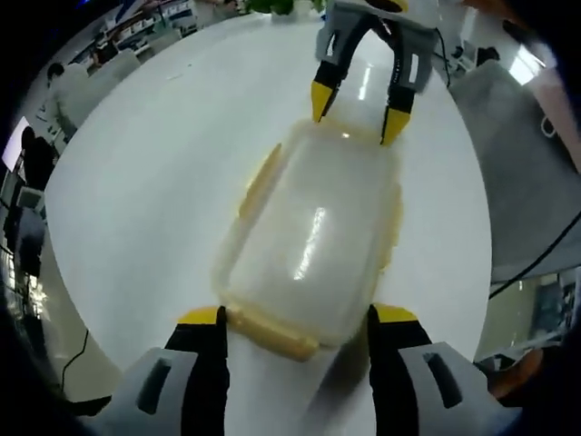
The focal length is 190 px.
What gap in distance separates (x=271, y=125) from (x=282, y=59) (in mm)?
213

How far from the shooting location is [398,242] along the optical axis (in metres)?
0.139

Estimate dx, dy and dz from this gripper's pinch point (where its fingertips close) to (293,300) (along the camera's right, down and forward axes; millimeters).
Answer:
(1, 6, 1)

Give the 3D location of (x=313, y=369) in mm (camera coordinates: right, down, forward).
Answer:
(12, 107, 105)

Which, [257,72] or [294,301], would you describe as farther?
[257,72]

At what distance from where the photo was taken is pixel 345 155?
0.171 m

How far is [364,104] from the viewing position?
207 mm

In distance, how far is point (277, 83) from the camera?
0.229m

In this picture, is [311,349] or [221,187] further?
[221,187]

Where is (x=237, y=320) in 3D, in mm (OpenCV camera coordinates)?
(-42, 72, 119)

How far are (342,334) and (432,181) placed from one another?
0.169 meters

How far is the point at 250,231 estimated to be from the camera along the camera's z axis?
145mm

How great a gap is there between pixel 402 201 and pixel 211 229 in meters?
0.166

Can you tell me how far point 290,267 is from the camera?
5.28 inches

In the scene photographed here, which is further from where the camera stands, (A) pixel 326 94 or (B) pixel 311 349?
(A) pixel 326 94

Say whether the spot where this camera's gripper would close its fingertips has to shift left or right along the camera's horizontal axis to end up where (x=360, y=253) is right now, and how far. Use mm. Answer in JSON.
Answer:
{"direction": "right", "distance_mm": 50}

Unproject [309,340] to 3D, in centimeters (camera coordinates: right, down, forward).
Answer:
(0.9, 8.4, 11.4)

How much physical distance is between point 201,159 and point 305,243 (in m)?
0.136

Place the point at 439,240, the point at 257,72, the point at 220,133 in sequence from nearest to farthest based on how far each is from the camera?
the point at 439,240
the point at 220,133
the point at 257,72

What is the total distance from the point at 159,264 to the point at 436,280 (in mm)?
239

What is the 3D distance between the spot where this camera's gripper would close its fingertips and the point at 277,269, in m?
0.020

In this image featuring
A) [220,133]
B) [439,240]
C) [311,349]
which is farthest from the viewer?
[220,133]

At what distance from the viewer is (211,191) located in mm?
160

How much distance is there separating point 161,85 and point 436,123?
54.5 centimetres

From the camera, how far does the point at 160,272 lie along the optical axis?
0.433 feet

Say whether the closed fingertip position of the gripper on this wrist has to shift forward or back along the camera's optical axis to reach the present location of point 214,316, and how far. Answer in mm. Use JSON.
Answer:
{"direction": "back", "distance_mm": 34}

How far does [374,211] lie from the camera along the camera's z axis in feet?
0.491
